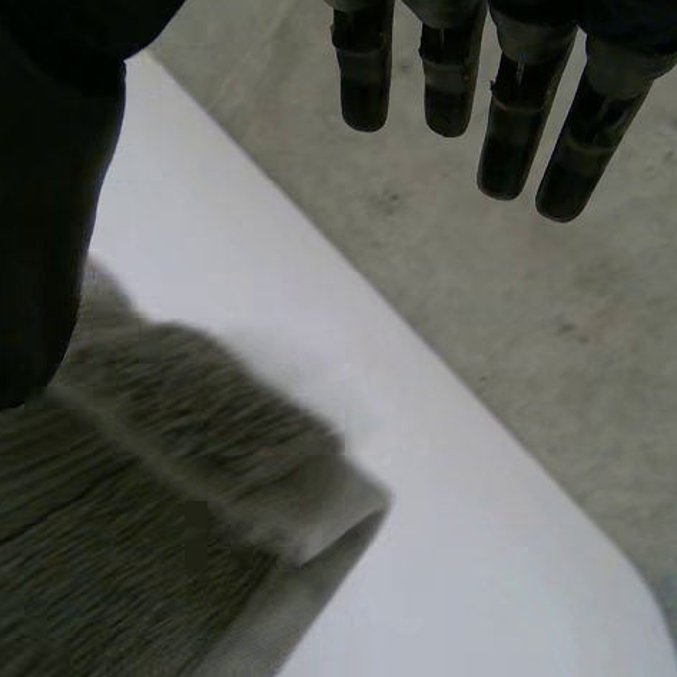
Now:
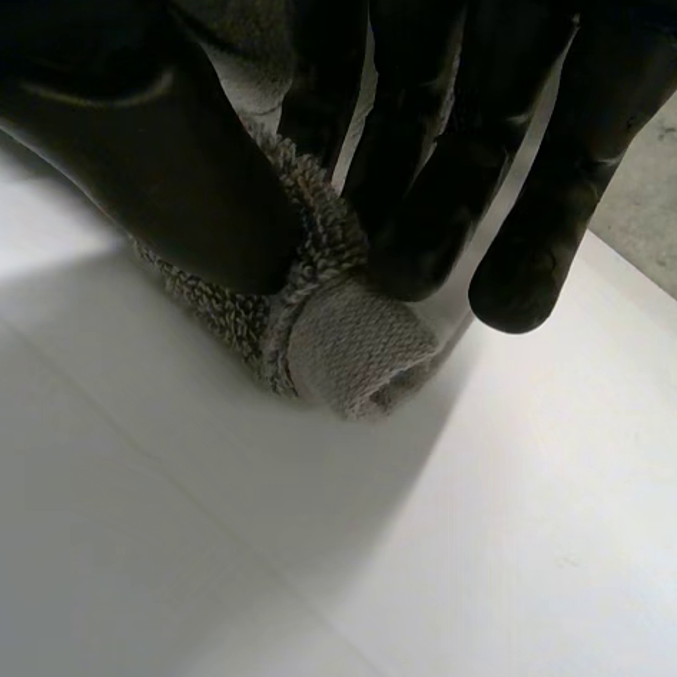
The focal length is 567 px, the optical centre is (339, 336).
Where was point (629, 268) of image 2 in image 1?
[519, 456]
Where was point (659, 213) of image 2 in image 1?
[553, 404]
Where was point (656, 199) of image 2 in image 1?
[551, 390]
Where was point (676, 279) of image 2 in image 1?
[564, 470]
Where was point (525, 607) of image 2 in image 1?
out of view
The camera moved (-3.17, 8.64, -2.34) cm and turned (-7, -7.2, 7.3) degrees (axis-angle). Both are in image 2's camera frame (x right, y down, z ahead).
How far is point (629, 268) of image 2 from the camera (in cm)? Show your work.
Same point in image 1: (519, 456)
Lens distortion: small
With the camera's turn undone = (519, 456) rotated by (7, 7.2, -7.3) degrees = (607, 360)
Parallax in y = 360 − 268 = 92 px
Pixels from centre = 360 − 336 = 24 px
Depth = (focal length × move down − pixels from centre × move ahead) / parallax = (567 × 8.64 − 24 × (-2.34)) / 92 = (4898.88 − (-56.16)) / 92 = 4955.04 / 92 = 53.9 cm
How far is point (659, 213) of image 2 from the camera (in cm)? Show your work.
Same point in image 1: (553, 404)
Lens distortion: small
With the camera's turn undone = (553, 404) rotated by (7, 7.2, -7.3) degrees = (641, 303)
Parallax in y = 303 − 213 = 90 px
Pixels from centre = 303 − 336 = -33 px
Depth = (focal length × move down − pixels from centre × move ahead) / parallax = (567 × 8.64 − (-33) × (-2.34)) / 90 = (4898.88 − 77.22) / 90 = 4821.66 / 90 = 53.6 cm
